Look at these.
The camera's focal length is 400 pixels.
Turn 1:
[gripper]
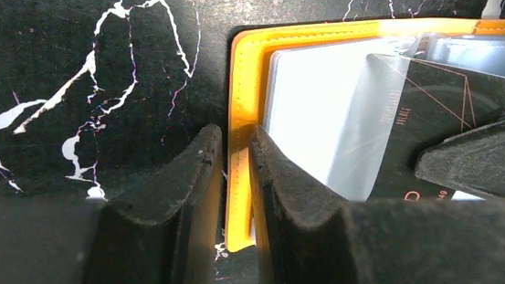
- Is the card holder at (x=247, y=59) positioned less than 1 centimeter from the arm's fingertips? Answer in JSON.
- {"estimate": false}
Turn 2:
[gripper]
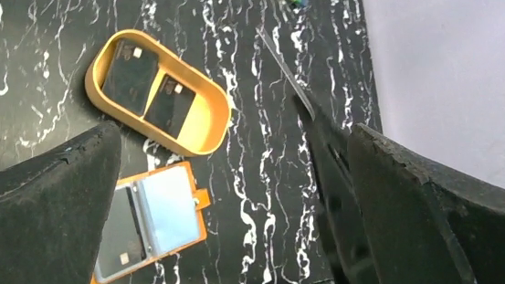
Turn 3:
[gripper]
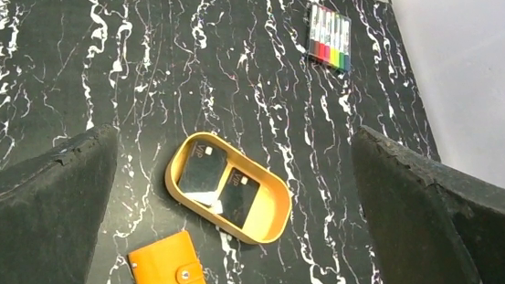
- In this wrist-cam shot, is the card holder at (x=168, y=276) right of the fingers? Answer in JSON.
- {"estimate": false}
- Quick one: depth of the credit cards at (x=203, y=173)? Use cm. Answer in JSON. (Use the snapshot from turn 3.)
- {"estimate_cm": 56.7}
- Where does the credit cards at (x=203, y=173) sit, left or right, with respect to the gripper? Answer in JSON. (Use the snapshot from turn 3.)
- {"estimate": "left"}
